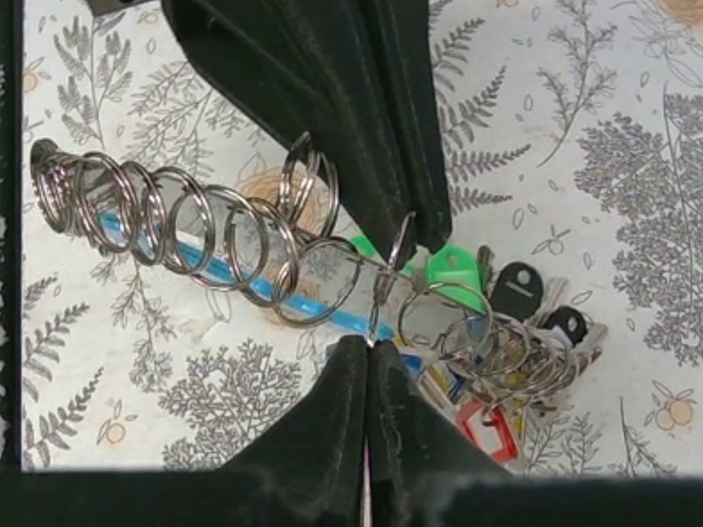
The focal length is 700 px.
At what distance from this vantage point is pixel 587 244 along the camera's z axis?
1.008 feet

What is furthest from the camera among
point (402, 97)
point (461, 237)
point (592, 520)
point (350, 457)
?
point (461, 237)

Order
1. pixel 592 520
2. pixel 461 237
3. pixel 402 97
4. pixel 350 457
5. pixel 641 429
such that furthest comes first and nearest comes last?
pixel 461 237 > pixel 641 429 > pixel 402 97 > pixel 350 457 > pixel 592 520

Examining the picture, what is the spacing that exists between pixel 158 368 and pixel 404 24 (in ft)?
0.667

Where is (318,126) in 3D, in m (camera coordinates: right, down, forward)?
(-0.007, -0.030, 0.154)

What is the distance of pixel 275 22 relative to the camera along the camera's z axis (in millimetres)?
149

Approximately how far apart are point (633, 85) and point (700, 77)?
33 mm

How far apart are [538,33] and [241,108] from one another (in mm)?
222

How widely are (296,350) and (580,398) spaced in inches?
4.68

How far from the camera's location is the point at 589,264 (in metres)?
0.304

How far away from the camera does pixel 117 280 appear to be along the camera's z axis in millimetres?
305

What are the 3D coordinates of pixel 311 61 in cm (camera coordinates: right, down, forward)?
(-0.8, -3.8, 13.3)

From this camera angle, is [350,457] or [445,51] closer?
[350,457]

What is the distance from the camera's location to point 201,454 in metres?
0.282

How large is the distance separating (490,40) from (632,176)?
0.095 m

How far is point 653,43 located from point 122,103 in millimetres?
257

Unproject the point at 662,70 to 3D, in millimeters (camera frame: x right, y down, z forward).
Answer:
(150, -93, 334)

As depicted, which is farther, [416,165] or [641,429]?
[641,429]

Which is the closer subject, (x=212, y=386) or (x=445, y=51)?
(x=212, y=386)

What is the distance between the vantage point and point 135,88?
334 millimetres

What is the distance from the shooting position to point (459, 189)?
316mm

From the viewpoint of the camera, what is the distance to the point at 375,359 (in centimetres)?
13.0

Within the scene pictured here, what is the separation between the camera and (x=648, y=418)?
11.15 inches
